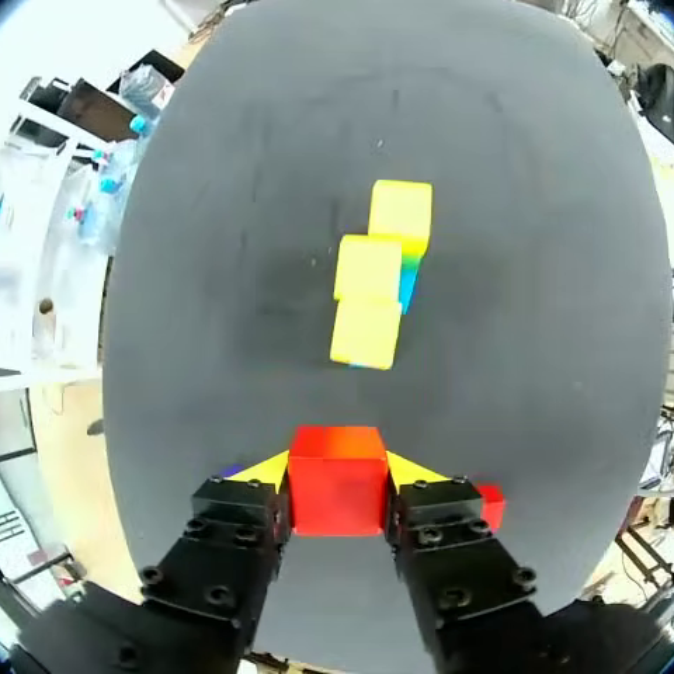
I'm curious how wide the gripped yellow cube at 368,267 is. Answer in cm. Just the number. 3.1
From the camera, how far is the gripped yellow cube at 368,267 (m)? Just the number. 0.142
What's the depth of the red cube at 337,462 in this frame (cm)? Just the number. 8.7
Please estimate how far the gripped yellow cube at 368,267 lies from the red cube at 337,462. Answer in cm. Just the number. 9.4
